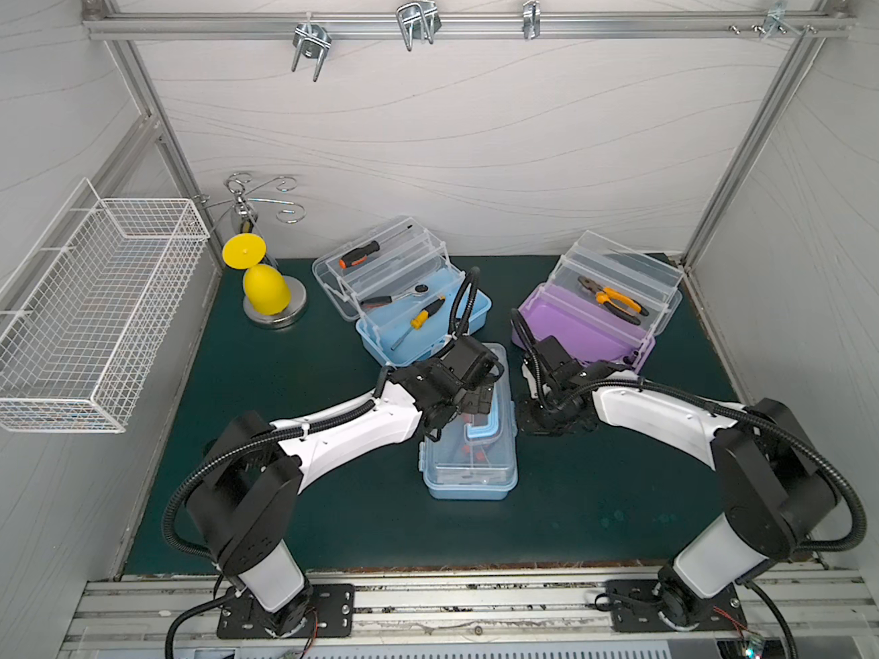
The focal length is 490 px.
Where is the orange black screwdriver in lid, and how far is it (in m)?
(357, 257), 1.030 m
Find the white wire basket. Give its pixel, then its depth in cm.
(84, 332), 70.0 cm
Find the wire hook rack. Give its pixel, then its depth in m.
(240, 203), 0.917 m
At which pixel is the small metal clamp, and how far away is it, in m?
(531, 25), 0.798 m
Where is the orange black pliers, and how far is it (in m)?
(619, 304), 1.066 m
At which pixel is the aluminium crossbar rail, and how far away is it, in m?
(96, 23), 0.778 m
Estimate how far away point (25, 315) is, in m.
0.625
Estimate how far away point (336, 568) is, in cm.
79.4
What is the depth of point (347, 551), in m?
0.842
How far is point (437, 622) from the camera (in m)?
0.740
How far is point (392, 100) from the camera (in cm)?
94.1
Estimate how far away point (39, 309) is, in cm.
65.0
